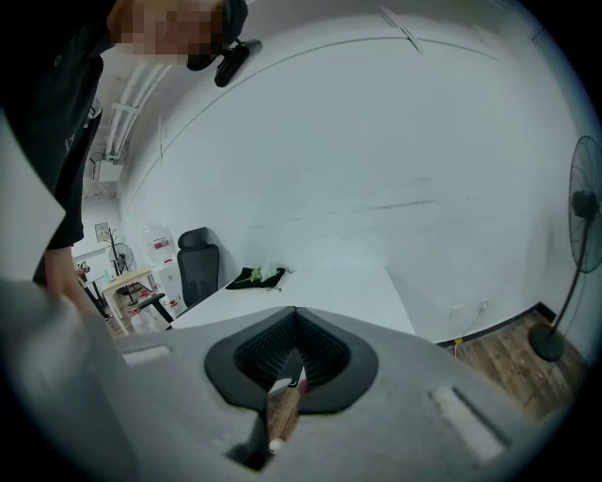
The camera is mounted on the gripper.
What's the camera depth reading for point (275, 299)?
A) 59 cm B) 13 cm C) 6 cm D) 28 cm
A) 59 cm

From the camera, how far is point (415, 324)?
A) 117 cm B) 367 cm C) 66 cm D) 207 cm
C) 66 cm

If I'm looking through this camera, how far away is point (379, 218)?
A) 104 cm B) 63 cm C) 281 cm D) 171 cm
B) 63 cm

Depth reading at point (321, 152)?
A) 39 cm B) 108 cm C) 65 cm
C) 65 cm

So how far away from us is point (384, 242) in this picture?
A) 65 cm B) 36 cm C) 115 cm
A) 65 cm

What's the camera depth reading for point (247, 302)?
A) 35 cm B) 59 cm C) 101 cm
B) 59 cm

